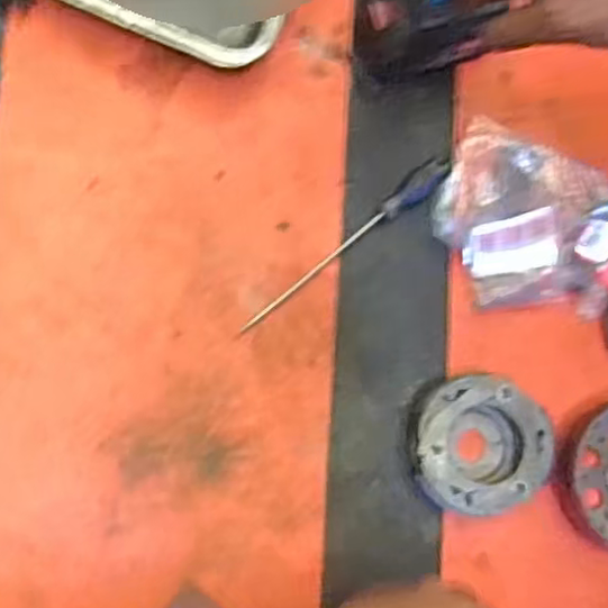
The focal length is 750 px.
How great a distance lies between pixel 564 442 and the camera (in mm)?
651

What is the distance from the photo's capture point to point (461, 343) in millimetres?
683

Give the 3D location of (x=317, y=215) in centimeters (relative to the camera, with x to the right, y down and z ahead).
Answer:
(0.9, -7.5, 67.7)

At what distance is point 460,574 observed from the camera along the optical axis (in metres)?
0.646

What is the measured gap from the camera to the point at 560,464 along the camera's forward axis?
63.9cm

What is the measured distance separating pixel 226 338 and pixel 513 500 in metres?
0.275

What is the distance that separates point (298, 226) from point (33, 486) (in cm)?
31.6

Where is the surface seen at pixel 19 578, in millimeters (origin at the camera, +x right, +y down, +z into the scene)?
(-226, 218, 553)

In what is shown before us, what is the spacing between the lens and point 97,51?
0.672 metres

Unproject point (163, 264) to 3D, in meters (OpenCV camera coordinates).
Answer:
(-0.122, -0.032, 0.639)

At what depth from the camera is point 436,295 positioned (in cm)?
68.5

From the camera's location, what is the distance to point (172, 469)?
60.4 cm

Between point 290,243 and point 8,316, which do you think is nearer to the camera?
point 8,316

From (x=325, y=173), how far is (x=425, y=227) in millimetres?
101

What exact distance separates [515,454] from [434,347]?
114 mm

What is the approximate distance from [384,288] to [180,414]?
210 mm

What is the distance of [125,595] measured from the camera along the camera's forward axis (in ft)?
1.870

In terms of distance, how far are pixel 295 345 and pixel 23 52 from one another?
0.348 meters

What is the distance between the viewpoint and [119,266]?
0.630 meters
